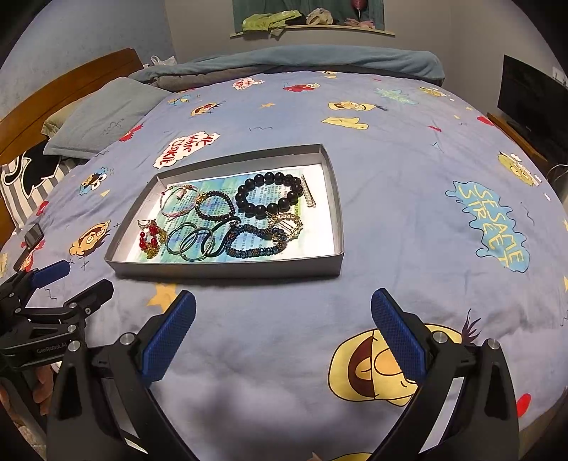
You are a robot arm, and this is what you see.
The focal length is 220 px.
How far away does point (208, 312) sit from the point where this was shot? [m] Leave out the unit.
0.197
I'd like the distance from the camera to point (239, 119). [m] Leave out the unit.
0.505
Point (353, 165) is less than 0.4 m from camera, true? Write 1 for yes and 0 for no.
1
